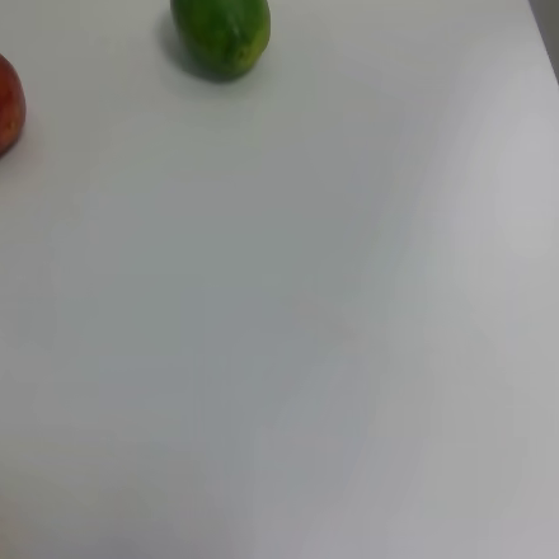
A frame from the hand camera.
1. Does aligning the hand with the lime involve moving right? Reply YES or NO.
NO.
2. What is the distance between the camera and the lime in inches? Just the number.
18.9
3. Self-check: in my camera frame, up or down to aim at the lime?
up
